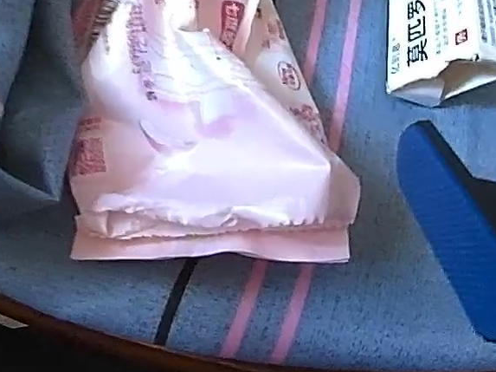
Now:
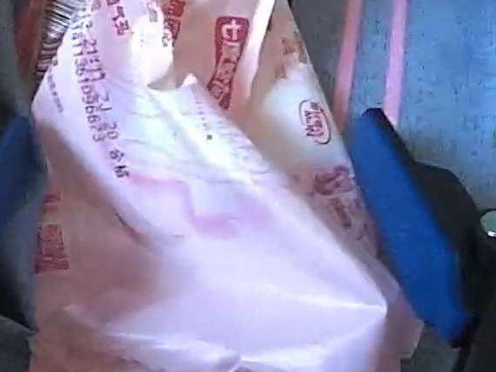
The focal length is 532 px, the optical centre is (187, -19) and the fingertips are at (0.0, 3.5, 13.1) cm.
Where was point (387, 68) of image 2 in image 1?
[343, 46]
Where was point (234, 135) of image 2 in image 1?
[233, 59]
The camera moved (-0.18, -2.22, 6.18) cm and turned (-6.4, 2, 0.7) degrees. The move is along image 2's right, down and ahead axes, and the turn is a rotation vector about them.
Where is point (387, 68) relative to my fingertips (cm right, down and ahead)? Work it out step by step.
In image 1: (343, 46)
Lens distortion: noticeable, but triangulation still works here
Without the rotation = (343, 46) rotated by (6.4, -2, -0.7) degrees = (322, -16)
Shift in y = -16 − 68 = -84 px
Pixels from centre = -16 − (-19) = 3 px
Depth = (focal length × move down − pixels from centre × move ahead) ÷ shift = (532 × (-2.22) − 3 × 6.18) ÷ (-84) = (-1181.04 − 18.54) ÷ (-84) = -1199.58 ÷ (-84) = 14.3 cm
Right of the camera ≈ 5.7 cm
Down from the camera ≈ 2.5 cm
Offset = (right, down, depth) − fingertips = (5.7, 2.5, 14.3) − (0.0, 3.5, 13.1) = (5.7, -1.0, 1.2) cm
Would the fingertips close on that exact spot? no
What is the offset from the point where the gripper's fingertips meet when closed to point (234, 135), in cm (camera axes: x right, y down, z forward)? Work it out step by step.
In image 1: (233, 59)
Lens distortion: small
Without the rotation = (233, 59) rotated by (6.4, -2, -0.7) degrees = (215, -2)
Shift in y = -2 − 135 = -137 px
Pixels from centre = -2 − (-19) = 17 px
Depth = (focal length × move down − pixels from centre × move ahead) ÷ shift = (532 × (-2.22) − 17 × 6.18) ÷ (-137) = (-1181.04 − 105.06) ÷ (-137) = -1286.1 ÷ (-137) = 9.4 cm
Right of the camera = (x − centre x) × depth ÷ focal length = (234 − 187) × 9.4 ÷ 532 = 0.8 cm
Down from the camera = (y − centre y) × depth ÷ focal length = (135 − (-19)) × 9.4 ÷ 532 = 2.7 cm
Offset = (right, down, depth) − fingertips = (0.8, 2.7, 9.4) − (0.0, 3.5, 13.1) = (0.8, -0.8, -3.7) cm
Would the fingertips close on that exact spot? maybe
